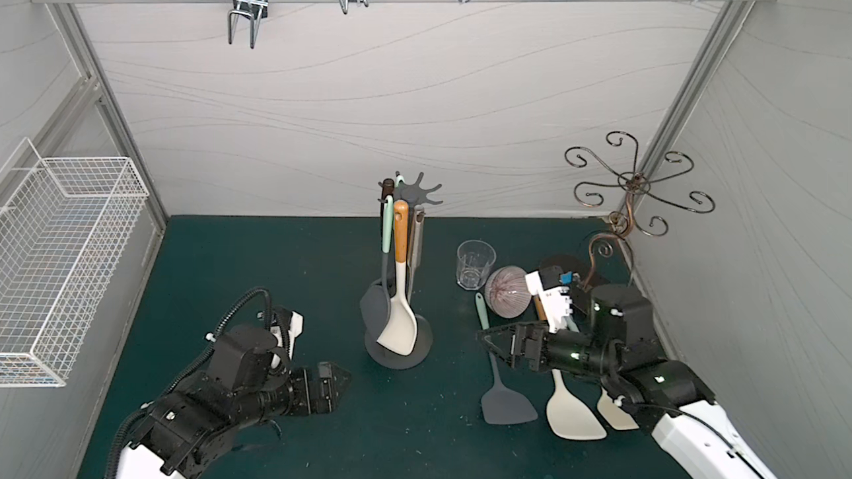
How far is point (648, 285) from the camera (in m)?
1.169
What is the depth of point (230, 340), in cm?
54.2
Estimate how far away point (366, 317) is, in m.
0.936
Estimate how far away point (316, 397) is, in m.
0.643
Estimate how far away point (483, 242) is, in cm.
107.4
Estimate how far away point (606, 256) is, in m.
0.983
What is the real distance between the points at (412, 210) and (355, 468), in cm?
47.2
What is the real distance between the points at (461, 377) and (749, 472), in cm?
53.8
